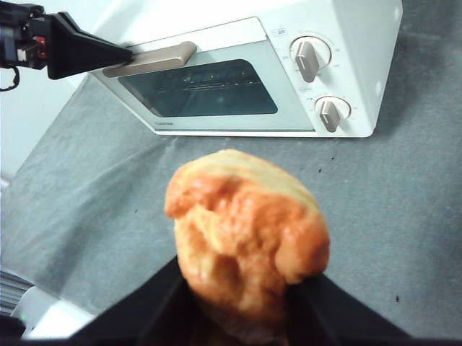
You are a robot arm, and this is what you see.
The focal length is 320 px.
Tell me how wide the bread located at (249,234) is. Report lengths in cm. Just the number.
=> 4.4
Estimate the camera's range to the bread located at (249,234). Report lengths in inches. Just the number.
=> 3.1
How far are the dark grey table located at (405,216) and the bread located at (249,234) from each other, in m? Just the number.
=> 0.300
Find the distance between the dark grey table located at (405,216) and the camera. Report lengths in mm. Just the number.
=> 328
